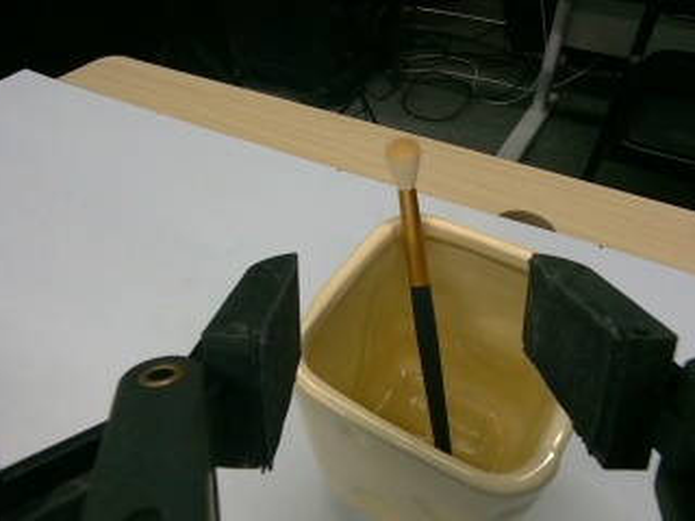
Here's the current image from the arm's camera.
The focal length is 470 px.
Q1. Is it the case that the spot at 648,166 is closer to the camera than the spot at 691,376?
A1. no

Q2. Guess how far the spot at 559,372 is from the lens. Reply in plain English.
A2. It's 3.3 inches away.

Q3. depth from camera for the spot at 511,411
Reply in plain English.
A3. The spot at 511,411 sits about 8.6 inches away.

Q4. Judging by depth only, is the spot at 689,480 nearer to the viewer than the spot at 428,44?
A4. yes

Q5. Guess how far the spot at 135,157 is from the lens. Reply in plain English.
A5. Roughly 16.0 inches.

